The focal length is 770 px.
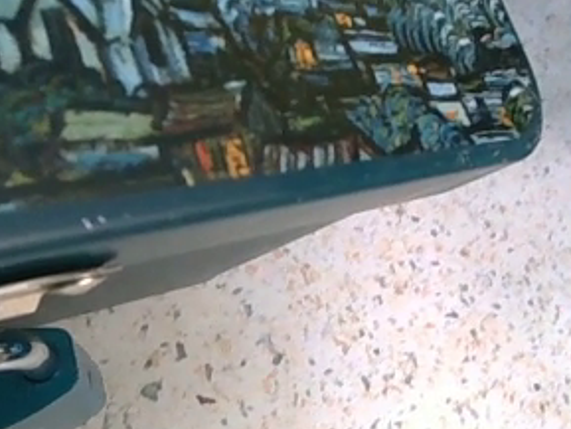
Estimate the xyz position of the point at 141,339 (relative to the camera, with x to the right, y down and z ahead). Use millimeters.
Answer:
(-26, 22, 142)

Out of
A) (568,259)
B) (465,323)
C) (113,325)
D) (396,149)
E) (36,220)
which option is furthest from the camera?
(568,259)

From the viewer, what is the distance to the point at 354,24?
0.276ft

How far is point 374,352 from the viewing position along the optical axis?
0.18 meters

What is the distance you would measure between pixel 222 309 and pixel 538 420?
0.11 metres

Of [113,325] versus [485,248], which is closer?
[113,325]

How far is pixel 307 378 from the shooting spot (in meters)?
0.17

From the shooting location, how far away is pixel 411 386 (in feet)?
0.62

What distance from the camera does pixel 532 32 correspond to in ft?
1.05

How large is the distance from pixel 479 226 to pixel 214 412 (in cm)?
11.9

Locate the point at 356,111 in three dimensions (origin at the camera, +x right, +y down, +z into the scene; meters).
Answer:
(0.007, -0.011, 0.080)

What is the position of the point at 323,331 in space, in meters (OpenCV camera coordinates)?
(0.008, 0.025, 0.176)

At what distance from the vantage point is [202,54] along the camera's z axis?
0.07 metres

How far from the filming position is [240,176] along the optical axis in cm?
6.6

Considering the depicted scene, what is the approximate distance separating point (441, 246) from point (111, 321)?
110 mm

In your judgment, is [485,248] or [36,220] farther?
[485,248]

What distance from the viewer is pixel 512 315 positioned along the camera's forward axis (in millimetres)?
233

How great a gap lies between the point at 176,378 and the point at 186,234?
0.09 meters

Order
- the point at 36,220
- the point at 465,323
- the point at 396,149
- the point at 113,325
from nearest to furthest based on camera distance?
the point at 36,220 → the point at 396,149 → the point at 113,325 → the point at 465,323

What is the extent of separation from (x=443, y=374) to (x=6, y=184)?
165 millimetres

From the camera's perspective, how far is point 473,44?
99 millimetres

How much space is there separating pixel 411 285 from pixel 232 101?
0.14m
